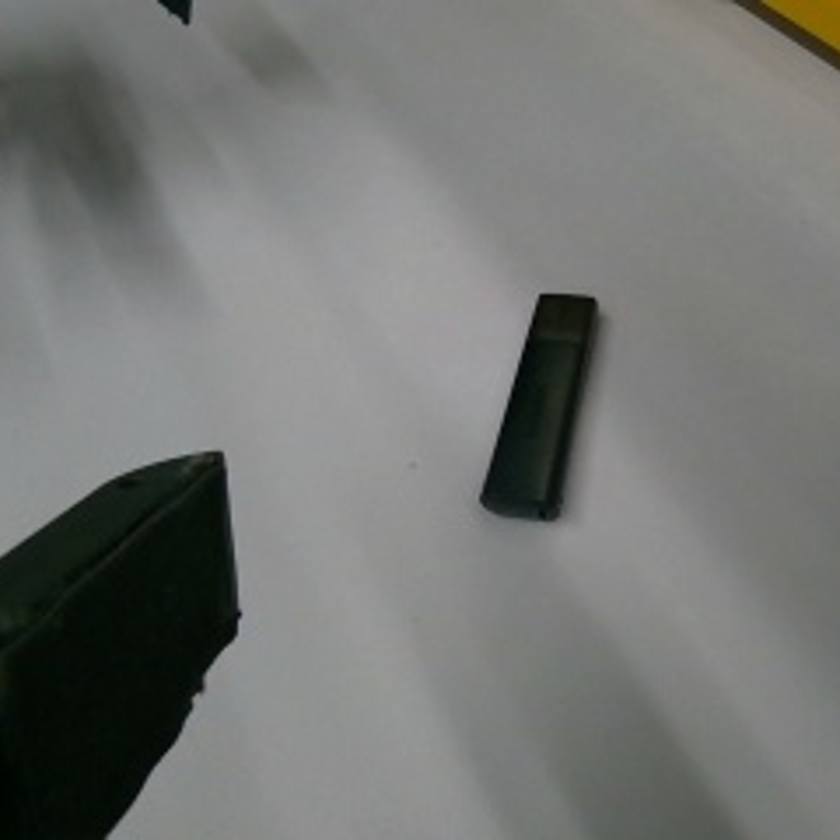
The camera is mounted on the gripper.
Q: Where along the depth axis is the stick, counting from the camera? Roughly is fine. Reply in plain English.
A: Maybe 18 centimetres.
